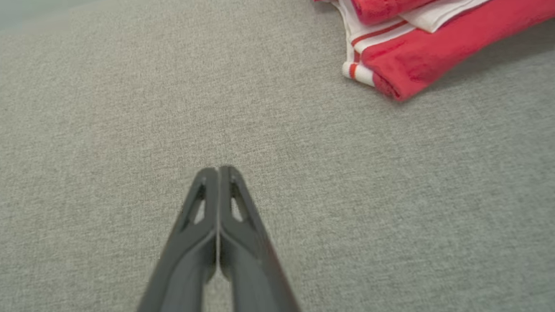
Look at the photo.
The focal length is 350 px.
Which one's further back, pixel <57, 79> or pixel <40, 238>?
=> pixel <57, 79>
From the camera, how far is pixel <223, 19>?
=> about 28.4 centimetres
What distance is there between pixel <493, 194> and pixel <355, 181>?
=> about 5.5 centimetres
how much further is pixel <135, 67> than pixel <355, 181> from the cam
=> about 7.4 centimetres
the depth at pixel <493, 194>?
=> about 17.0 centimetres
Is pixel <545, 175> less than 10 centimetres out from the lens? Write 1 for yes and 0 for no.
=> 0
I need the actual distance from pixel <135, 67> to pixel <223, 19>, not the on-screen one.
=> about 8.4 centimetres
